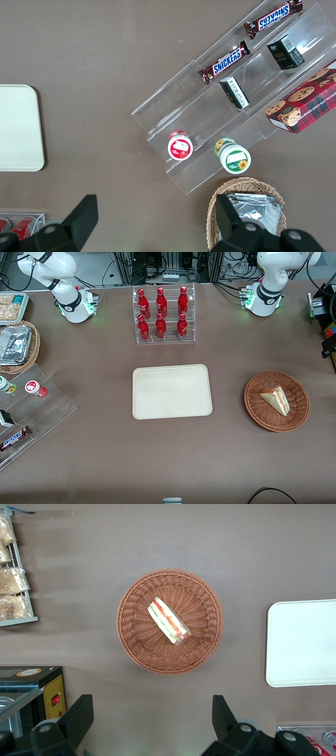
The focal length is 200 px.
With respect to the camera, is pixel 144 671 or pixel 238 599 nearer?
pixel 238 599

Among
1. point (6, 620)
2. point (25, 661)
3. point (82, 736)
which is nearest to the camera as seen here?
point (82, 736)

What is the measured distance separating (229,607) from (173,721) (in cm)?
41.0

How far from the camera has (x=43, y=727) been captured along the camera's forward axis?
0.10m

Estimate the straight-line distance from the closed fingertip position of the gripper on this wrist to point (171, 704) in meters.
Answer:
0.53

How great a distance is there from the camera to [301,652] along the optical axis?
623 mm

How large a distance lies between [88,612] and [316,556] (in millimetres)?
684

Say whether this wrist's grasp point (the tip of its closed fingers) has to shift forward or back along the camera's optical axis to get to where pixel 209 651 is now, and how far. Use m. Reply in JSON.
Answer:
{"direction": "forward", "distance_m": 0.410}

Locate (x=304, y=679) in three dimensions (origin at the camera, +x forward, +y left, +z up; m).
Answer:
(0.639, -0.426, -0.150)

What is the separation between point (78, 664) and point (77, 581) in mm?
260

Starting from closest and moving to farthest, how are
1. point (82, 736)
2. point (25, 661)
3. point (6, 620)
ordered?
point (82, 736) < point (6, 620) < point (25, 661)

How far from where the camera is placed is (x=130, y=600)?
1.842 feet

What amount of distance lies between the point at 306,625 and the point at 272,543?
265 mm

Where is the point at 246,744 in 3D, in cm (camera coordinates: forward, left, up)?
(9.1, -3.5, -5.0)

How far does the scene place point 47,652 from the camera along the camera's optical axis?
63.8cm

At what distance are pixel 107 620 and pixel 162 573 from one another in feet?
0.73

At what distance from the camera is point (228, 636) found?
0.62 metres

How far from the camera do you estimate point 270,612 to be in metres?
0.60

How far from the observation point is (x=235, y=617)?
2.001ft

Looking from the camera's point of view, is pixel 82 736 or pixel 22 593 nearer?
pixel 82 736

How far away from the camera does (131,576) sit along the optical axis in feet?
1.95

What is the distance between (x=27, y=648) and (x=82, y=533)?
1.282 feet

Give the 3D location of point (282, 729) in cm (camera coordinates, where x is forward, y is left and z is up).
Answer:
(67.1, -37.6, -32.1)

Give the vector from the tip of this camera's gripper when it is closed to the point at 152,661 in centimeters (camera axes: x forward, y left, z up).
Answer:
(43.8, 3.8, -3.3)

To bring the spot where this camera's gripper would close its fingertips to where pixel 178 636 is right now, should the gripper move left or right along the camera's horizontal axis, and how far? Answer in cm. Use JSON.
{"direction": "right", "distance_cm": 3.3}

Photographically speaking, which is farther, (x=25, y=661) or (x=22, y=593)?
(x=25, y=661)

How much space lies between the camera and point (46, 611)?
0.62m
